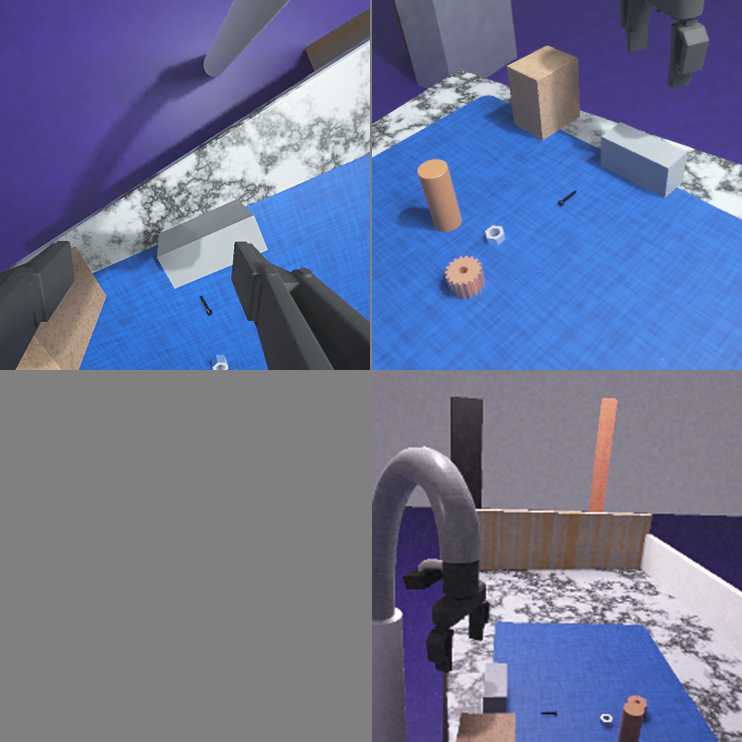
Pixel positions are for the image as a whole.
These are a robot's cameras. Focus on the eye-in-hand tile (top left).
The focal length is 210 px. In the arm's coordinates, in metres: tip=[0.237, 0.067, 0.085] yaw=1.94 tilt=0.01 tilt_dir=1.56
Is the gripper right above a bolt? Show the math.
Bolt: at (208, 311)
Going straight down, the gripper lands at: (161, 196)
Gap right in the image ~ 0.059 m
Gap up in the image ~ -0.152 m
Image right, in the arm's axes = (cos(yaw), sin(yaw)) = (cos(1.94), sin(1.94)) = (-0.361, 0.933)
Image up, in the arm's axes = (-sin(yaw), cos(yaw)) = (-0.933, -0.361)
Move = gap right * image right + gap up * image up = 0.059 * (-0.361, 0.933) + (-0.152) * (-0.933, -0.361) = (0.121, 0.110) m
Target = tip + move = (0.237, 0.067) + (0.121, 0.110) = (0.358, 0.177) m
Distance to move = sqrt(0.121**2 + 0.110**2) = 0.164 m
Lined up (within 0.02 m)? 0.164 >= 0.02, so no
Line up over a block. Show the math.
Block: at (207, 242)
Going straight down, the gripper lands at: (161, 196)
Gap right in the image ~ 0.045 m
Gap up in the image ~ -0.029 m
Image right, in the arm's axes = (cos(yaw), sin(yaw)) = (cos(1.94), sin(1.94)) = (-0.361, 0.933)
Image up, in the arm's axes = (-sin(yaw), cos(yaw)) = (-0.933, -0.361)
Move = gap right * image right + gap up * image up = 0.045 * (-0.361, 0.933) + (-0.029) * (-0.933, -0.361) = (0.011, 0.052) m
Target = tip + move = (0.237, 0.067) + (0.011, 0.052) = (0.248, 0.119) m
Distance to move = sqrt(0.011**2 + 0.052**2) = 0.053 m
Lined up before moving (within 0.02 m)? 0.053 >= 0.02, so no
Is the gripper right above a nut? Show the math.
Nut: at (219, 362)
Going straight down, the gripper lands at: (161, 196)
Gap right in the image ~ 0.077 m
Gap up in the image ~ -0.233 m
Image right, in the arm's axes = (cos(yaw), sin(yaw)) = (cos(1.94), sin(1.94)) = (-0.361, 0.933)
Image up, in the arm's axes = (-sin(yaw), cos(yaw)) = (-0.933, -0.361)
Move = gap right * image right + gap up * image up = 0.077 * (-0.361, 0.933) + (-0.233) * (-0.933, -0.361) = (0.190, 0.156) m
Target = tip + move = (0.237, 0.067) + (0.190, 0.156) = (0.427, 0.223) m
Distance to move = sqrt(0.190**2 + 0.156**2) = 0.246 m
Lined up (within 0.02 m)? 0.246 >= 0.02, so no
